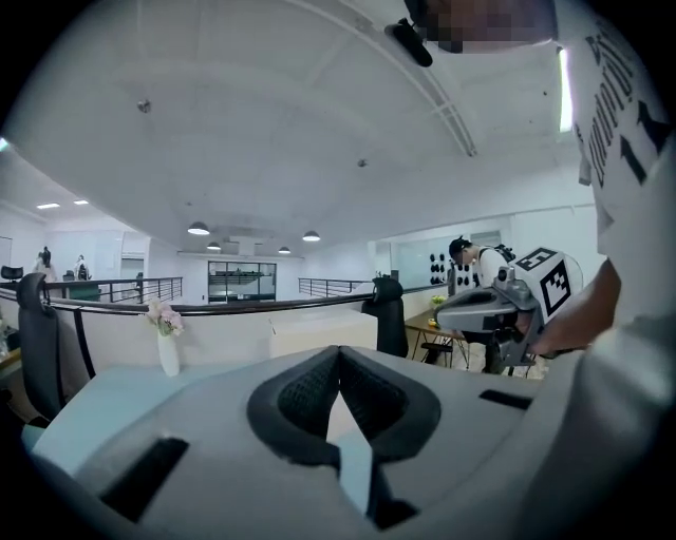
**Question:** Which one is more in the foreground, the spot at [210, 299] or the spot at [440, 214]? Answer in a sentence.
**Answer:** Between the spot at [210, 299] and the spot at [440, 214], the one more in the foreground is the spot at [440, 214].

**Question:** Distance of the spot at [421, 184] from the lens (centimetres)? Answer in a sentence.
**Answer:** Relative to the camera, the spot at [421, 184] sits at a depth of 291 cm.

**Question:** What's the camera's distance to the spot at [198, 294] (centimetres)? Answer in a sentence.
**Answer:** The estimated depth of the spot at [198, 294] from the camera is 534 cm.

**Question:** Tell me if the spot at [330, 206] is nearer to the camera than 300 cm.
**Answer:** nope

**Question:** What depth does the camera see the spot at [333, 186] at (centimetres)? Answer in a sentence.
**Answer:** The spot at [333, 186] sits 380 cm from the camera.

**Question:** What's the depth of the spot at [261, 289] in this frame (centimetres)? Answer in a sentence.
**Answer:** The camera is separated from the spot at [261, 289] by 640 cm.

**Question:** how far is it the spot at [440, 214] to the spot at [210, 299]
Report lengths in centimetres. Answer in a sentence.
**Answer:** The direct distance between the spot at [440, 214] and the spot at [210, 299] works out to 824 cm.

